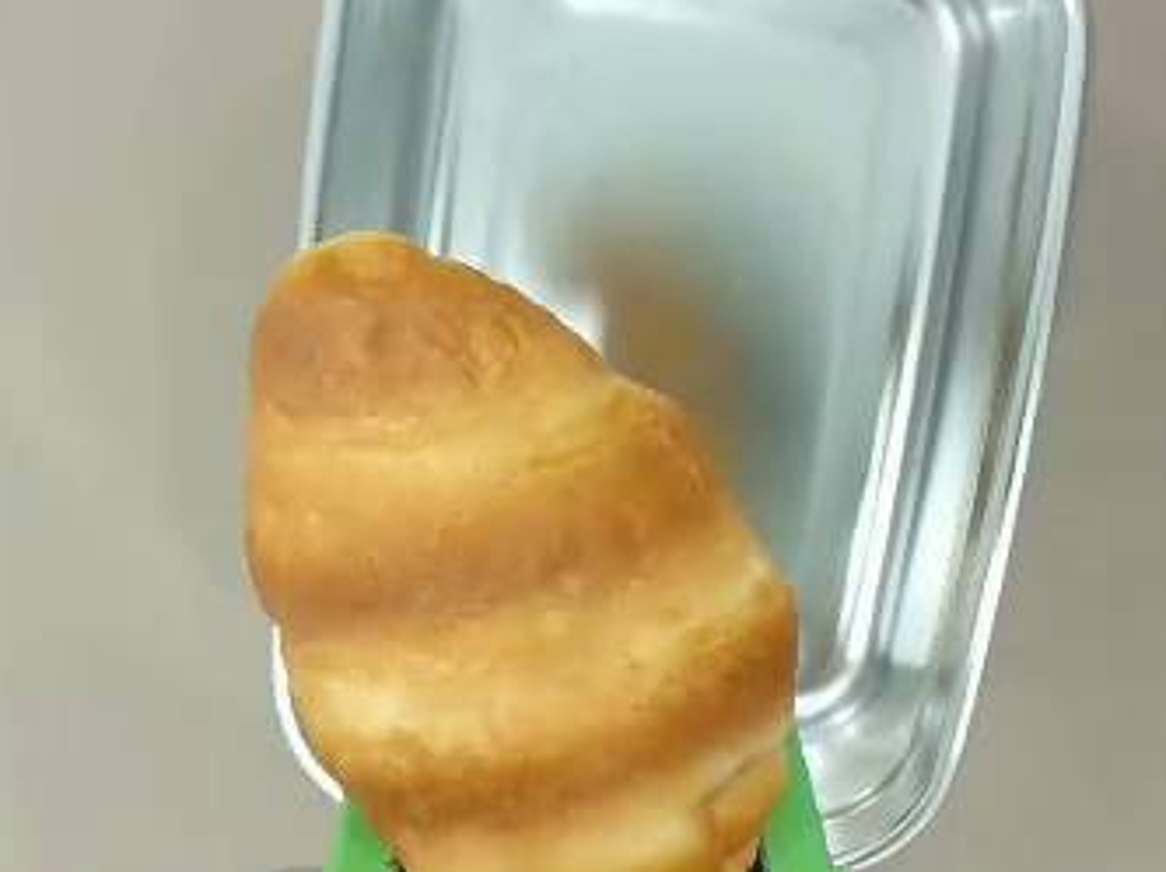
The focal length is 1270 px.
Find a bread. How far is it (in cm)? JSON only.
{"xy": [516, 642], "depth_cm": 10.7}
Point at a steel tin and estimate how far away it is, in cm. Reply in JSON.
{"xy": [884, 222], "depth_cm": 25.7}
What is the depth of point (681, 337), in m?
0.266
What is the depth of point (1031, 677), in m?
0.280
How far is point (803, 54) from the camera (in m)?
0.250
